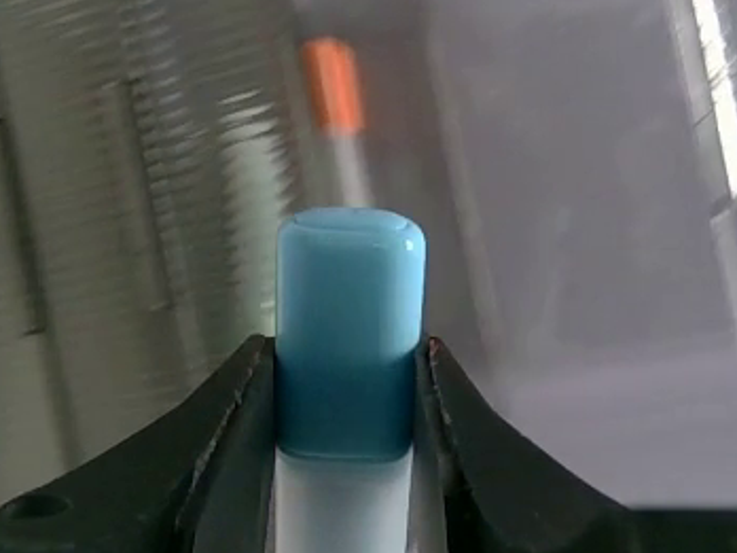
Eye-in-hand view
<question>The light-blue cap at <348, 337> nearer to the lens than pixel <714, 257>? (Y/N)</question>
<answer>Y.</answer>
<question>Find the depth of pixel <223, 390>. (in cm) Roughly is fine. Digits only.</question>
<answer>11</answer>
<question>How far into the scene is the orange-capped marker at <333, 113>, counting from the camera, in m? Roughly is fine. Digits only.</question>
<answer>0.39</answer>
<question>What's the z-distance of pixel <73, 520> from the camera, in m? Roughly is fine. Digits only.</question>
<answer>0.07</answer>
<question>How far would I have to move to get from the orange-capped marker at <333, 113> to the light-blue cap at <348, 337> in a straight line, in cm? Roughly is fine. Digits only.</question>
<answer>27</answer>
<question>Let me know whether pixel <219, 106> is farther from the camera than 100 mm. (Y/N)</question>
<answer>Y.</answer>
